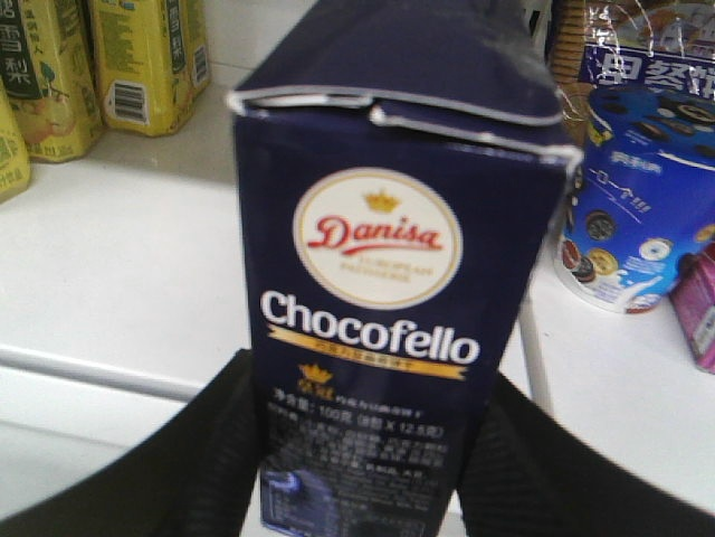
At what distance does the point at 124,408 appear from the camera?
0.811ft

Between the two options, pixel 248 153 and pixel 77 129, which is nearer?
pixel 248 153

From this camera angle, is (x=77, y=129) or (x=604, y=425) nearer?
(x=604, y=425)

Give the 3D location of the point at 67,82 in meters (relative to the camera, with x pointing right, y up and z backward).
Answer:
(-0.183, 0.106, -0.352)

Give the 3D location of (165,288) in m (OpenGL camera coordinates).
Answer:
(-0.111, -0.022, -0.320)

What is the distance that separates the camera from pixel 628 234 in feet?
0.965

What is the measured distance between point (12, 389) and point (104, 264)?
9.7 centimetres

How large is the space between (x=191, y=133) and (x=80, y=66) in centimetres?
12.4

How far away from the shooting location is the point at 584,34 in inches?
15.96

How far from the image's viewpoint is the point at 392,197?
6.9cm

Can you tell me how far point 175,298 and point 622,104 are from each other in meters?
0.267

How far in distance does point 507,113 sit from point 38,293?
1.009 feet

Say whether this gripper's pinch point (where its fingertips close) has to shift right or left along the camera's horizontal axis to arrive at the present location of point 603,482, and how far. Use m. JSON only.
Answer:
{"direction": "right", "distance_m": 0.031}

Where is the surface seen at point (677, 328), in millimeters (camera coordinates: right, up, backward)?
(189, -46, -331)

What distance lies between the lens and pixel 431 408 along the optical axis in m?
0.088

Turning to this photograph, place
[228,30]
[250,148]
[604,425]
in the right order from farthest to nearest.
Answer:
[228,30], [604,425], [250,148]

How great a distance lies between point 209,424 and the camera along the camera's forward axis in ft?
0.274

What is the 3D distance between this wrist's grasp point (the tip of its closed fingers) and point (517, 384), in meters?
0.186

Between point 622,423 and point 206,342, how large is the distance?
0.698ft

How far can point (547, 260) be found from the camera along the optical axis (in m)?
0.365

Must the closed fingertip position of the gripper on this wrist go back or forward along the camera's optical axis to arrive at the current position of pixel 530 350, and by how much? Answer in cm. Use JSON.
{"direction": "forward", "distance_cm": 18.9}

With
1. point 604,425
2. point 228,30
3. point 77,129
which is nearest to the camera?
point 604,425

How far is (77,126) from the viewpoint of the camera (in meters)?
0.393

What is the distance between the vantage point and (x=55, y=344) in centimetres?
27.6

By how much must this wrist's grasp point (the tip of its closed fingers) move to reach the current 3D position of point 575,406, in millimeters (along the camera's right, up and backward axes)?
(110, -49, -160)

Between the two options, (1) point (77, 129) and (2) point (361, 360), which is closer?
(2) point (361, 360)
